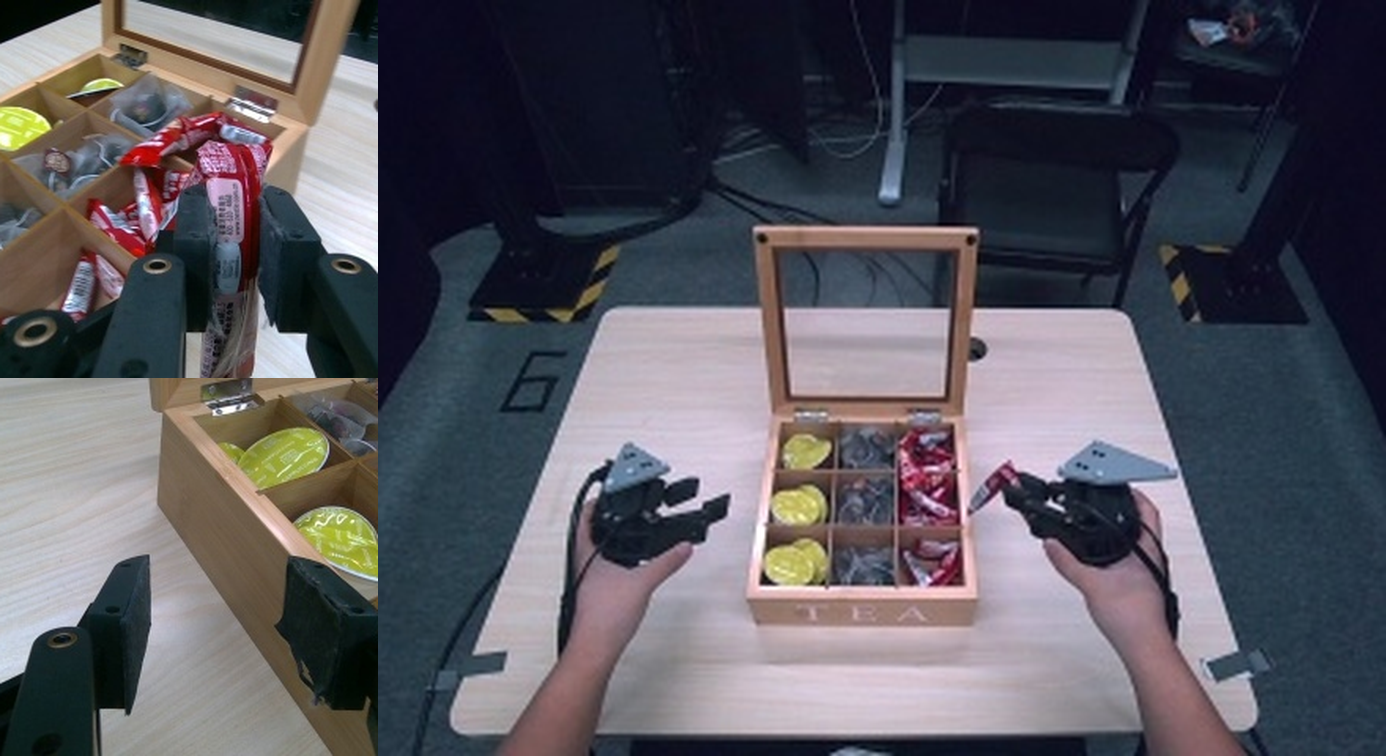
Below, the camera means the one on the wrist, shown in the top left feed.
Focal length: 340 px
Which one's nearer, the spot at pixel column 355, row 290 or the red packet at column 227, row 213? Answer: The nearer one is the spot at pixel column 355, row 290.
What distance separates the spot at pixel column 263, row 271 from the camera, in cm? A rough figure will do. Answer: Roughly 9 cm from the viewpoint.
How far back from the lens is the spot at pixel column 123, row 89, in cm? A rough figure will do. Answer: Close to 28 cm.
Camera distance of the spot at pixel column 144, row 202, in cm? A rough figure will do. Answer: About 20 cm from the camera.
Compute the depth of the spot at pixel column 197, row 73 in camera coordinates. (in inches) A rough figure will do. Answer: That's 11 in.
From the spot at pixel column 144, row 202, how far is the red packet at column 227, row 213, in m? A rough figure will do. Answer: Estimated: 0.12 m.
